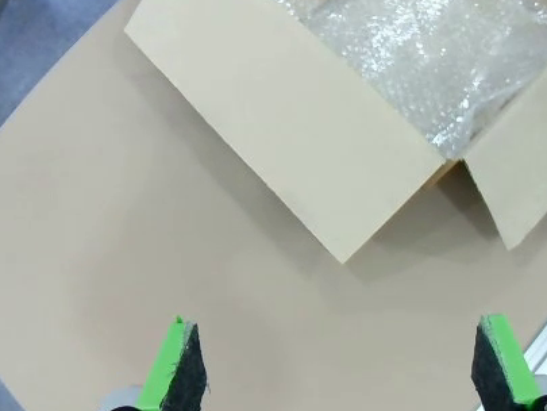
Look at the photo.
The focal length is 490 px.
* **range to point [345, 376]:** 444 mm
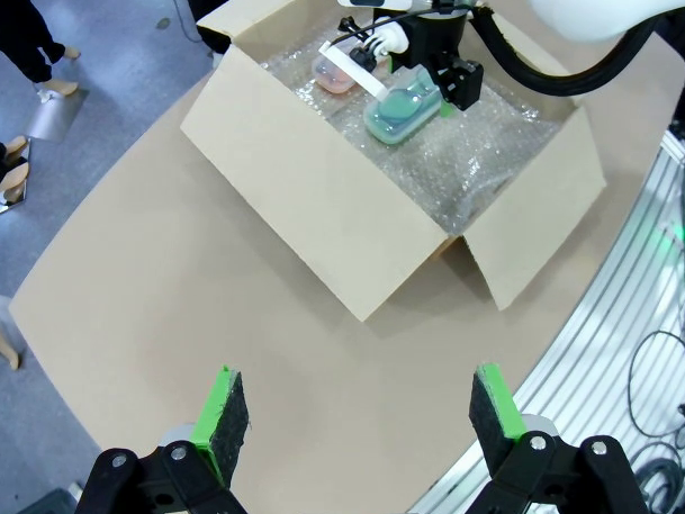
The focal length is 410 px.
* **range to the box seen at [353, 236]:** 415 mm
